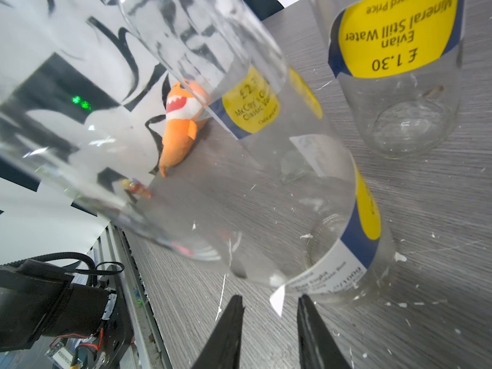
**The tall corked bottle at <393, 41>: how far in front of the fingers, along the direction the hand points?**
2.1 in

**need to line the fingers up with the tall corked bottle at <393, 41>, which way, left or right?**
right

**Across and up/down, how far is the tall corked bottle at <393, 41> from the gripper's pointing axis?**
2.2 in to the right; 4.0 in up

